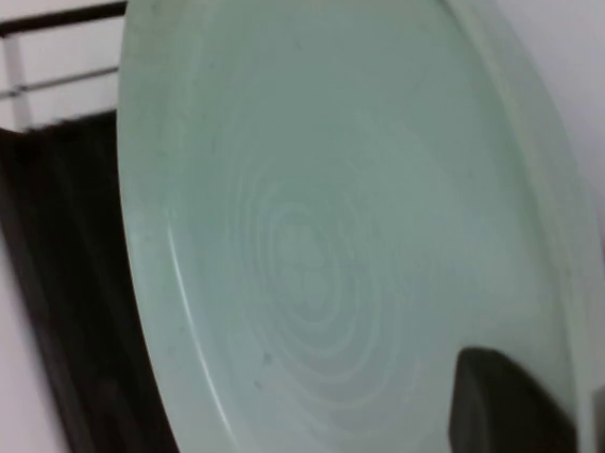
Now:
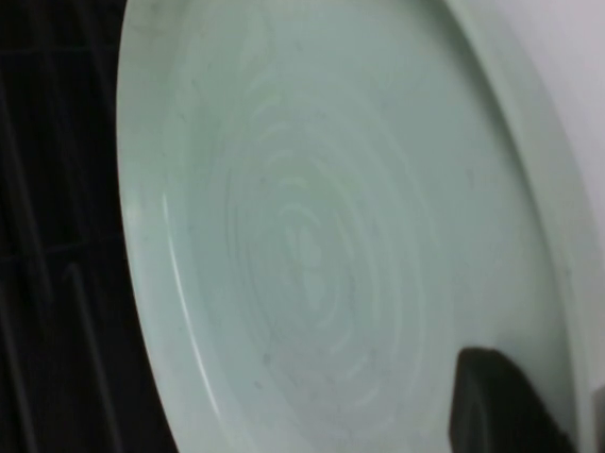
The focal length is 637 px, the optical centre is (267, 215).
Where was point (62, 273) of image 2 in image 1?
hidden
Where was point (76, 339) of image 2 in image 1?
hidden
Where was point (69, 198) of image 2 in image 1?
hidden
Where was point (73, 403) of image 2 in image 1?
out of view
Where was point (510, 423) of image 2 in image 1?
on the gripper
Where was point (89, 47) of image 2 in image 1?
hidden
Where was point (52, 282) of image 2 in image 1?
hidden
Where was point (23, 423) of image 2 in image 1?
out of view
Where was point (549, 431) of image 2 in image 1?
on the gripper
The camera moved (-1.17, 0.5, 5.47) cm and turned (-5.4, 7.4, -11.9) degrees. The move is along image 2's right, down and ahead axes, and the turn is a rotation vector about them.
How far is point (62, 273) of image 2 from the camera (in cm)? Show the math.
In image 1: hidden, so can't triangulate
Estimated depth ≈ 34.3 cm
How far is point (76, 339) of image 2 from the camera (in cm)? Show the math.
In image 1: hidden, so can't triangulate
Estimated depth ≈ 33.6 cm
